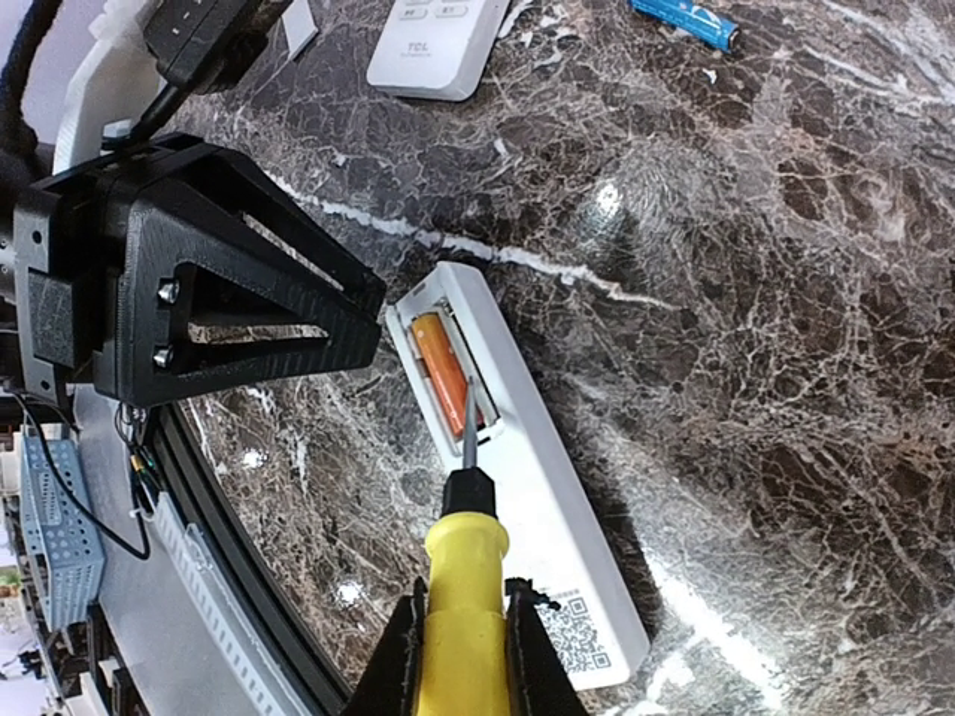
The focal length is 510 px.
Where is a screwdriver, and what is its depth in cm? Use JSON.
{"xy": [466, 655], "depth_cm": 7.0}
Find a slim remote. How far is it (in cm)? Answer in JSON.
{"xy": [436, 44], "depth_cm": 18.0}
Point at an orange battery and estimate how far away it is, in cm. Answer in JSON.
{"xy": [445, 373], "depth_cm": 16.7}
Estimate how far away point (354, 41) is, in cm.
23.4
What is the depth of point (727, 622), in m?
0.13
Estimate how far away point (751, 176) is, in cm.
12.9
